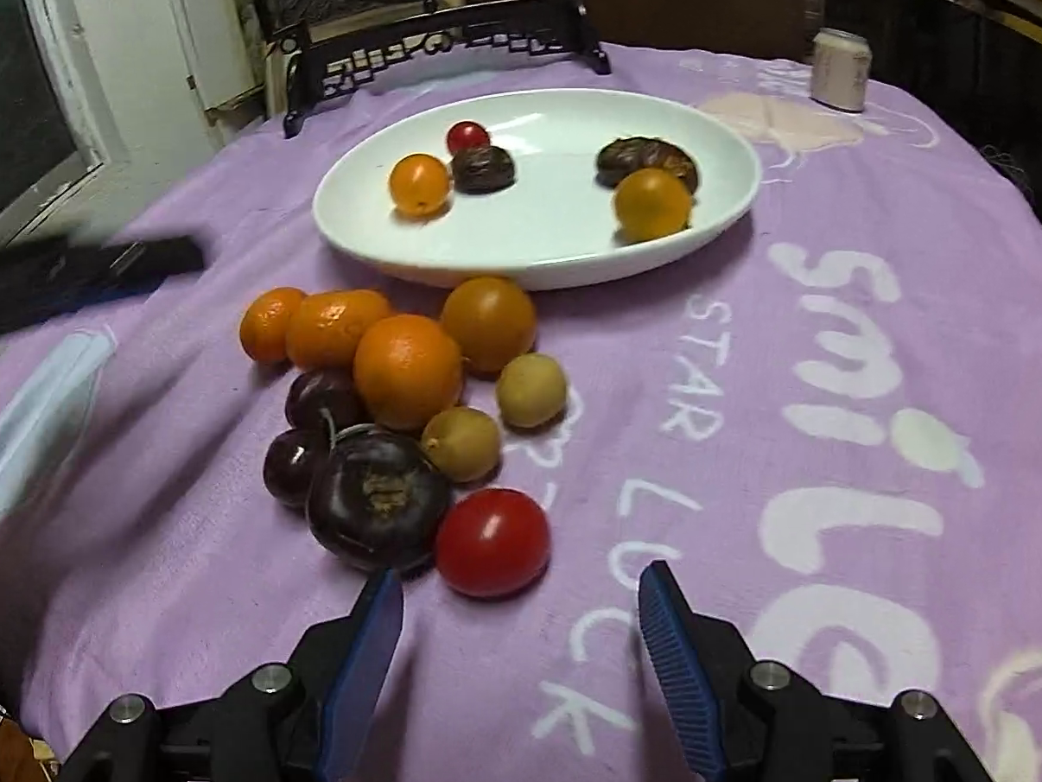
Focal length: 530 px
Please work out how wide the red tomato at (495, 537) is.
a. 2.5 in
b. 1.8 in
c. 1.2 in
d. 0.8 in
c.
The purple cloth at (884, 431) and the red tomato at (495, 537): distance?
a. 3.0 in
b. 1.6 in
c. 0.8 in
d. 5.8 in
d.
